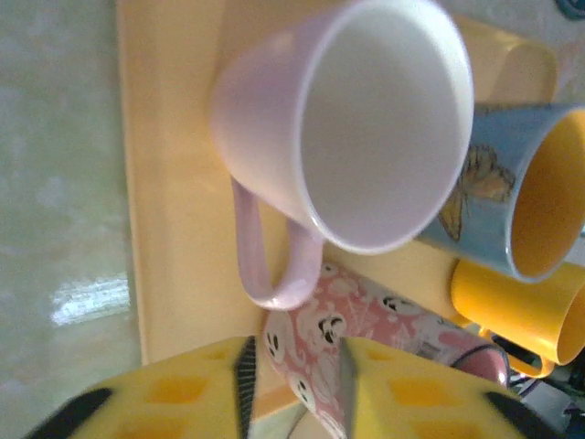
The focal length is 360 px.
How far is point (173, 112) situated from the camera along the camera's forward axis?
0.567 feet

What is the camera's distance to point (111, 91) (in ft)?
0.523

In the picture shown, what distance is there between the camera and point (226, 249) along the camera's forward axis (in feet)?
0.682

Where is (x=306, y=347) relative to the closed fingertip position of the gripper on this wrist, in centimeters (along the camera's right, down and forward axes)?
(0.7, 3.9, 9.8)

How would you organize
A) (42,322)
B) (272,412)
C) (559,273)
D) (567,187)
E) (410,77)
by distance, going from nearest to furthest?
(410,77) < (42,322) < (567,187) < (272,412) < (559,273)

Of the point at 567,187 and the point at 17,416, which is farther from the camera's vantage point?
the point at 567,187

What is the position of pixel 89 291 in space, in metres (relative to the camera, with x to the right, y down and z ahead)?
(-0.101, 0.036, 0.176)

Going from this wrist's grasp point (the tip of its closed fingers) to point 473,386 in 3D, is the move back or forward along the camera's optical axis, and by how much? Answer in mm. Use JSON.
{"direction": "back", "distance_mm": 31}

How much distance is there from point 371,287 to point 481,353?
0.067 meters

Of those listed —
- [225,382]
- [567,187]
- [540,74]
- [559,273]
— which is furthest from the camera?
[540,74]

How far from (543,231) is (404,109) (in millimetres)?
124

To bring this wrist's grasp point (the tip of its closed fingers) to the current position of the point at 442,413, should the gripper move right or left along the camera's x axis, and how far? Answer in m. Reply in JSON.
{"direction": "right", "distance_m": 0.023}

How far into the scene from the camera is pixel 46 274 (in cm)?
16.4

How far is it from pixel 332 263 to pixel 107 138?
15.4cm

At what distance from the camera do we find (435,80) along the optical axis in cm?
12.8

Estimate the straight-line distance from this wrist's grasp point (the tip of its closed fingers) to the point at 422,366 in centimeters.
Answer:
3.4

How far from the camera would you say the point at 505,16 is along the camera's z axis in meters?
0.296

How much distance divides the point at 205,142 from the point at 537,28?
13.08 inches

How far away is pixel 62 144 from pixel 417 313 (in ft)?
0.602

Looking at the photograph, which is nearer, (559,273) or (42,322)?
(42,322)

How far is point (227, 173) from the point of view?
19.6 cm

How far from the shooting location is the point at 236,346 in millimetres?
83

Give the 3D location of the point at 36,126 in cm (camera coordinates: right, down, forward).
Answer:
(-10.7, -3.9, 14.8)

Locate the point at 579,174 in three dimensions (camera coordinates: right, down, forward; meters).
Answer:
(0.153, -0.024, 0.190)

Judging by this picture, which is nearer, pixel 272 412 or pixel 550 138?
pixel 550 138

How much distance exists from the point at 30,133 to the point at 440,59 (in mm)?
162

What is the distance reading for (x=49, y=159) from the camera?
0.505 ft
